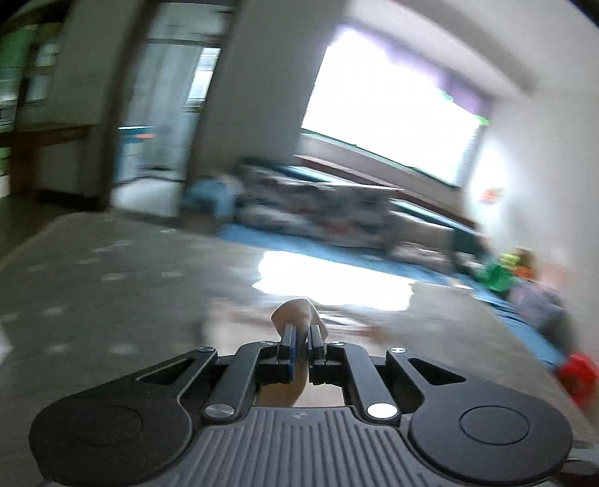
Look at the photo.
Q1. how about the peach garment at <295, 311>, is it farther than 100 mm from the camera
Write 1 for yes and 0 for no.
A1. 1

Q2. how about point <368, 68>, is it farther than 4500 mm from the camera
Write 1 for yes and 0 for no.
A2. 0

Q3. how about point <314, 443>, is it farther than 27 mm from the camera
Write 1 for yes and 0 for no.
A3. 1

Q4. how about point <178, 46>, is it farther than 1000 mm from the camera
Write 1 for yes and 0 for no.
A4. 1

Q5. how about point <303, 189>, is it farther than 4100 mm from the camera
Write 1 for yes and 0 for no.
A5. 0

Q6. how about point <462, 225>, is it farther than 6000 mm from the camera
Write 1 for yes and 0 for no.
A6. 0

